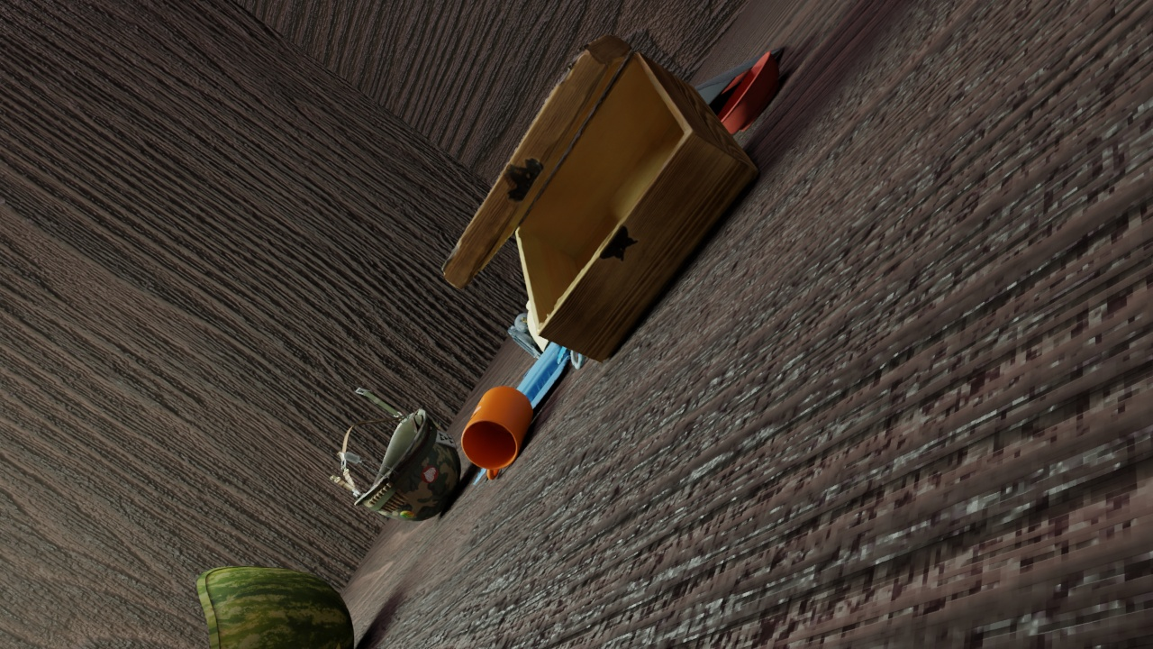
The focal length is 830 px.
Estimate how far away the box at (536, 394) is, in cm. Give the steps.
Endpoints: (570, 351), (472, 482)
Real size: about 25.0 cm
Apparent size = sqrt((570 - 472)^2 + (482 - 351)^2) = 164 px
Distance from the camera = focal length * real size / apparent size = 830 * 25.0 / 164 = 126.5 cm
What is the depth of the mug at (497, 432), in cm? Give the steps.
Endpoints: (518, 390), (478, 466)
Real size: about 11.8 cm
Apparent size = sqrt((518 - 478)^2 + (466 - 390)^2) = 86 px
Distance from the camera = focal length * real size / apparent size = 830 * 11.8 / 86 = 113.9 cm
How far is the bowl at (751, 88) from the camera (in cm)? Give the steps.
Endpoints: (777, 61), (723, 125)
Real size: about 10.9 cm
Apparent size = sqrt((777 - 723)^2 + (125 - 61)^2) = 84 px
Distance from the camera = focal length * real size / apparent size = 830 * 10.9 / 84 = 107.7 cm
